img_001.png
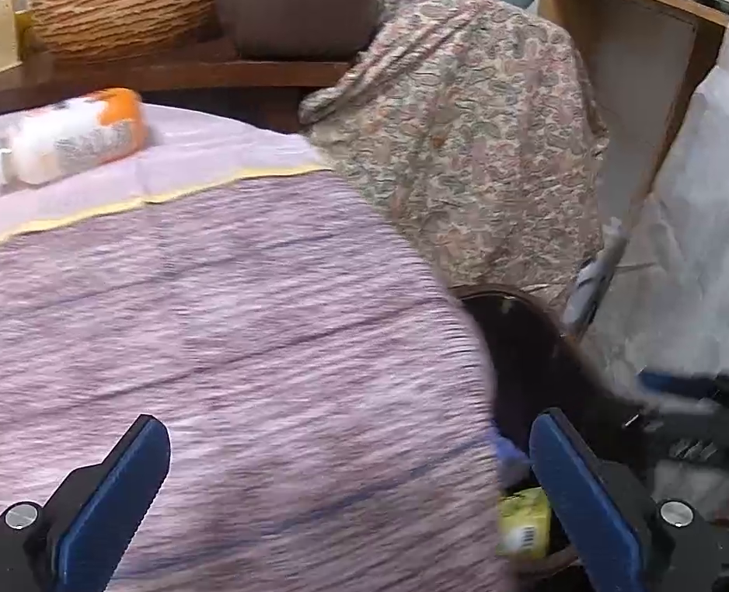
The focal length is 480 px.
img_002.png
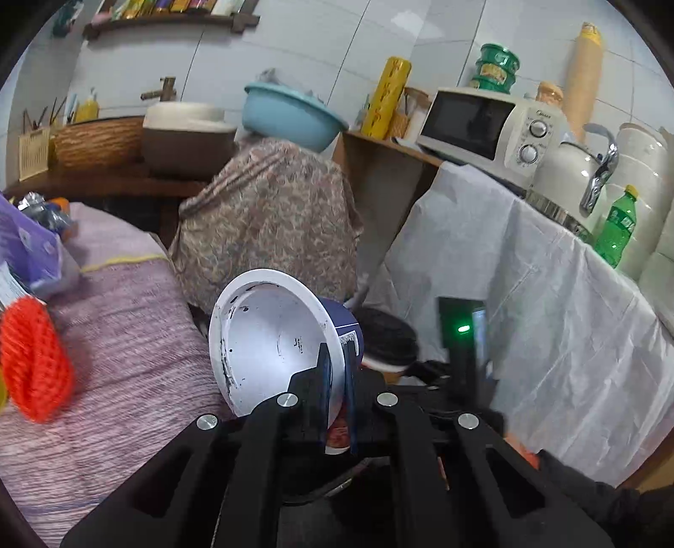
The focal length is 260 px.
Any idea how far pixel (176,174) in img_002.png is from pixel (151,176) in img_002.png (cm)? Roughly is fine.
Approximately 7 centimeters
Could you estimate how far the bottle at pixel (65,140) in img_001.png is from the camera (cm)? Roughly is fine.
Approximately 31 centimeters
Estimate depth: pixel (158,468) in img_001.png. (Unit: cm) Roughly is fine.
Approximately 10 centimeters
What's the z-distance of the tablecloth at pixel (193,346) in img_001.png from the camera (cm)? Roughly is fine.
Approximately 22 centimeters
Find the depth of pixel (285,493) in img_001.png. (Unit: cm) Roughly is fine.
Approximately 17 centimeters
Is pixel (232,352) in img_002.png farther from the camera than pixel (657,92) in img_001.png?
No
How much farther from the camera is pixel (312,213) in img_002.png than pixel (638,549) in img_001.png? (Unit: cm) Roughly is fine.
63 centimeters
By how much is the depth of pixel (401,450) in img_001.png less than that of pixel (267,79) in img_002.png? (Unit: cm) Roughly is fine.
39 centimeters
